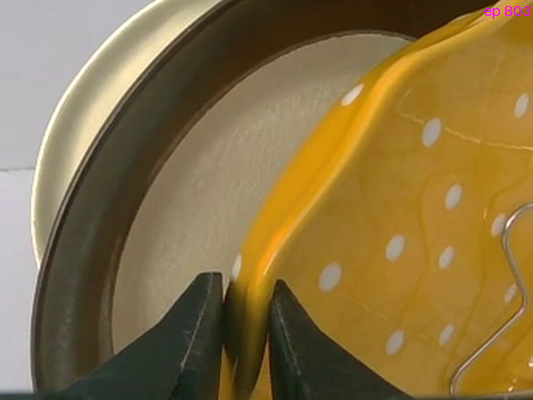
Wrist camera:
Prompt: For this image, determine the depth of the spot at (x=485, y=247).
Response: About 8.7 in

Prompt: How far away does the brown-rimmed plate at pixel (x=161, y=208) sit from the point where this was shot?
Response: About 7.0 in

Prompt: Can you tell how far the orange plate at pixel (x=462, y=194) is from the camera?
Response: About 8.0 in

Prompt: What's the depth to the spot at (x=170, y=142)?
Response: About 6.6 in

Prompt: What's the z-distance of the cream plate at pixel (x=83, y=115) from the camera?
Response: About 9.2 in

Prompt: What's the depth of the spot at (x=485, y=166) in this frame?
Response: About 8.1 in

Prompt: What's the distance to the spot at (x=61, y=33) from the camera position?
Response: About 13.9 in

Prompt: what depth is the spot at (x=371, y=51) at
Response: About 7.8 in

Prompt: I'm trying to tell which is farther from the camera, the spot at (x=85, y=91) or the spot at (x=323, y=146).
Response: The spot at (x=85, y=91)

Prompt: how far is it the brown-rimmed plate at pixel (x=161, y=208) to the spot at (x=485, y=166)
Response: About 4.3 in

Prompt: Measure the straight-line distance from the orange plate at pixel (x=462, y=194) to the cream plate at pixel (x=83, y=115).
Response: About 5.6 in

